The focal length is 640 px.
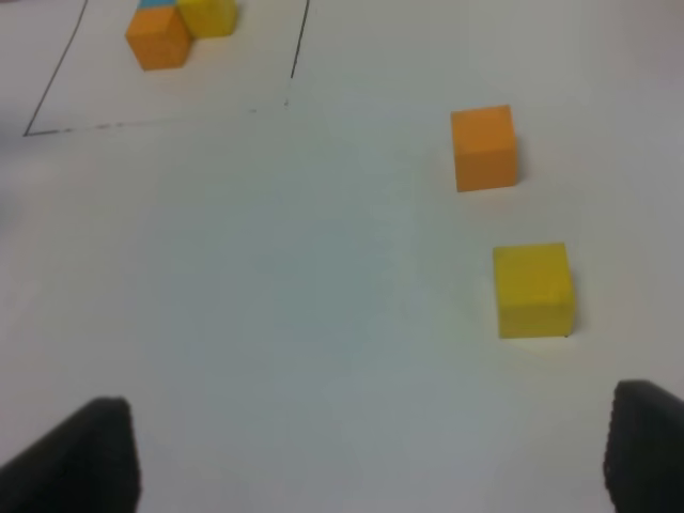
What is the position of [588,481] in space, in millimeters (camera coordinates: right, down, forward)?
(125, 111, 328)

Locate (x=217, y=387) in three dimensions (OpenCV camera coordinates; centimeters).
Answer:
(-7.6, 7.9, 40.3)

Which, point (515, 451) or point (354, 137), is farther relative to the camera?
point (354, 137)

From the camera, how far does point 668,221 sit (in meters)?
0.409

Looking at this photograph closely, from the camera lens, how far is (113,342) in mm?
440

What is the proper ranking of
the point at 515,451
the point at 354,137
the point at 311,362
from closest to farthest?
the point at 515,451, the point at 311,362, the point at 354,137

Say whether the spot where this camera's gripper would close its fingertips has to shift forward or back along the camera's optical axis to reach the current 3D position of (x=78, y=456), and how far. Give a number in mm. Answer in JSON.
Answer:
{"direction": "back", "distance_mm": 20}

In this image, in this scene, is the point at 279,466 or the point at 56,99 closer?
the point at 279,466

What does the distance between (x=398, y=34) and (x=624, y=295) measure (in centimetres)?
32.0

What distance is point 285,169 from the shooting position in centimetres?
50.8

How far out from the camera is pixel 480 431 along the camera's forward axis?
0.354 m

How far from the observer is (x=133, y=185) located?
532mm

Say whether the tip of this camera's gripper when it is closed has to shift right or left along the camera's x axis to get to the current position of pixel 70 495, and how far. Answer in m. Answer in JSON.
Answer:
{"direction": "left", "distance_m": 0.045}

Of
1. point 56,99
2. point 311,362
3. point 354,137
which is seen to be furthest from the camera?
point 56,99

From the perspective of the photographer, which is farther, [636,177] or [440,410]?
[636,177]

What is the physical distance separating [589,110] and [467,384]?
0.786 ft

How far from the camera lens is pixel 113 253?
490mm

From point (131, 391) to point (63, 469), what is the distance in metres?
0.335

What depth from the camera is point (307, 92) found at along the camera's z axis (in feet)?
1.838

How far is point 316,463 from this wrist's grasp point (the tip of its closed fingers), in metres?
0.255

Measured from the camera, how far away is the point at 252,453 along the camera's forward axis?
37.2cm

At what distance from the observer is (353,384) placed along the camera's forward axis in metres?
0.385

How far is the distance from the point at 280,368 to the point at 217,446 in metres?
0.059

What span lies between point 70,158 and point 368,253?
29.9cm

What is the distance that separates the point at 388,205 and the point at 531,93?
15.0 centimetres

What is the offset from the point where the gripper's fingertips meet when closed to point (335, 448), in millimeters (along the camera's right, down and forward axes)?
(-7, 75, 244)

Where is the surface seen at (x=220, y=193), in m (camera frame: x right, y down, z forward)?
(-0.093, -0.052, 0.506)
